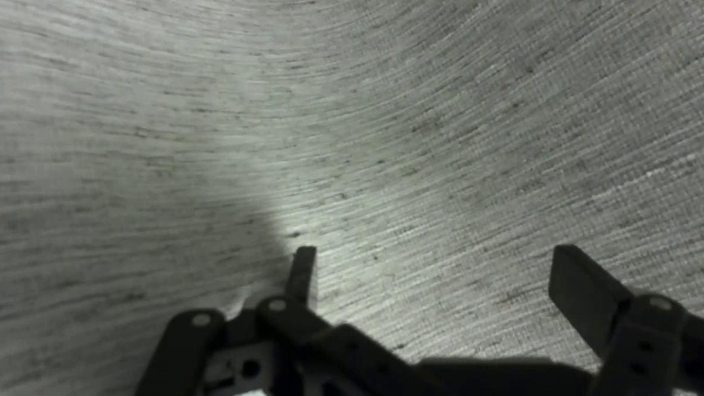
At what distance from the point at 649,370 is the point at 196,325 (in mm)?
96

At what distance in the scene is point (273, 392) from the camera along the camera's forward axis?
113 mm

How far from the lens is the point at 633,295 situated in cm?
12.3

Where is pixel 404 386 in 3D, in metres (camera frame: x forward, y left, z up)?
(0.077, -0.009, -0.034)

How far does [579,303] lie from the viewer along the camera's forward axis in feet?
0.456

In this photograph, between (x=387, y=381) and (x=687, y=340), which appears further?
(x=687, y=340)

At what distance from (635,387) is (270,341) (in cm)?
7.8

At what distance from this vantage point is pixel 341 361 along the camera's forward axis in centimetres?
8.5

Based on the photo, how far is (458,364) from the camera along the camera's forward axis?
94 mm

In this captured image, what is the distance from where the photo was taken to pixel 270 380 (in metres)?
0.115

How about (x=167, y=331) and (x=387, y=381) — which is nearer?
(x=387, y=381)

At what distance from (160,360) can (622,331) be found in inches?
3.95

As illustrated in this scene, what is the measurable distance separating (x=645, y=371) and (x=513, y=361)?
24 mm

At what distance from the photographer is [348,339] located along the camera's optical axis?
92 mm

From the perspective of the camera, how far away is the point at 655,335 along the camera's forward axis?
9.4cm

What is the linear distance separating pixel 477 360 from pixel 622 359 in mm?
28

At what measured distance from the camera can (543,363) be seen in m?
0.095

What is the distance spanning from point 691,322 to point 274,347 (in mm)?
108

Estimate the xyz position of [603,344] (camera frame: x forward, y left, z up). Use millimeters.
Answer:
(127, -74, -43)

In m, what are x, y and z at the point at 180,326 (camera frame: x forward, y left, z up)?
(0.103, 0.041, -0.031)
